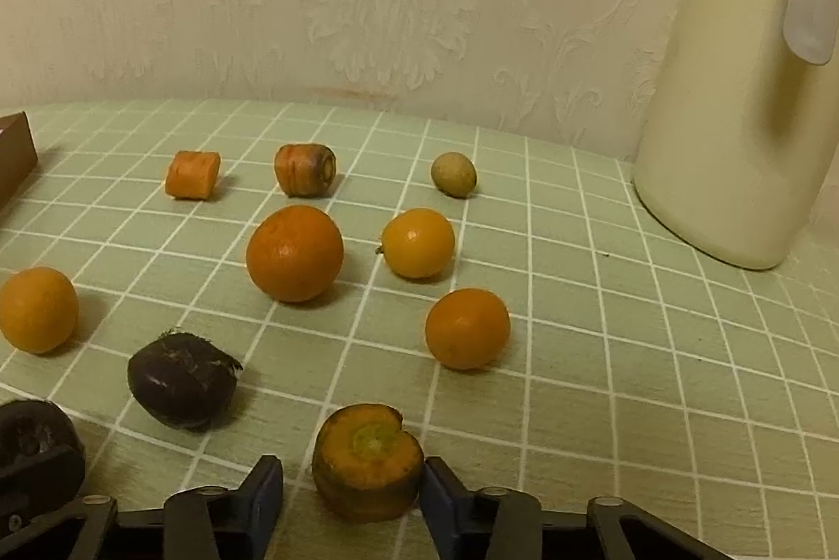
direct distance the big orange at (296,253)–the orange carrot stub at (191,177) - 11.5 centimeters
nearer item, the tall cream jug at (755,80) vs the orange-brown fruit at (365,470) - The orange-brown fruit
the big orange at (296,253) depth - 21.3 centimeters
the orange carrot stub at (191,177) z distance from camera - 28.2 centimeters
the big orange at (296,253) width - 4.3 centimeters
